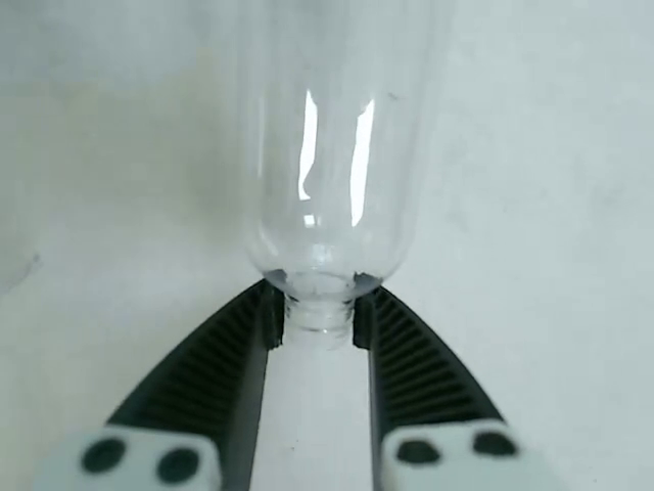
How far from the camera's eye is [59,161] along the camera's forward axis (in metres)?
0.14

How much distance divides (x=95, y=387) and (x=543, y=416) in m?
0.18

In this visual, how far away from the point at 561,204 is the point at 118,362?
163 mm

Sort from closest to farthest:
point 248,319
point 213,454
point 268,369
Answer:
point 213,454, point 248,319, point 268,369

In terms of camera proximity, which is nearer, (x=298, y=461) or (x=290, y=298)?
(x=290, y=298)

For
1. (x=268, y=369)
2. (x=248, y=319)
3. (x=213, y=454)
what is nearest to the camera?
(x=213, y=454)

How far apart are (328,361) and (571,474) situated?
5.27 inches

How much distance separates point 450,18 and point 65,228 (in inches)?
5.16

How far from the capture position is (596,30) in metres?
0.15

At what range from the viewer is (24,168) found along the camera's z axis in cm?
13.4

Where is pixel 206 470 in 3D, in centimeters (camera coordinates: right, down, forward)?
(-1.8, 3.6, 7.2)

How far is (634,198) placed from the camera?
0.17 m

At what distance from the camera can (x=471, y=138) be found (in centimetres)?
15.2

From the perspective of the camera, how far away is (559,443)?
8.03 inches

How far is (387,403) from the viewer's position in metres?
0.09

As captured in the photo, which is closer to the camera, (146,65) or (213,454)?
(213,454)

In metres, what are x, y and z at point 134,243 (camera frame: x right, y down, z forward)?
(-0.058, 0.001, 0.146)

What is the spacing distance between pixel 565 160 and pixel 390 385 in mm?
110

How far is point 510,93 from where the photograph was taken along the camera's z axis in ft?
0.49

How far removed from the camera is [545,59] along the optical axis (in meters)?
0.15

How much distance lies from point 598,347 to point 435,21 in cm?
14.3

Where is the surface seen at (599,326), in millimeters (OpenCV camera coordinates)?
(111, 34, 186)
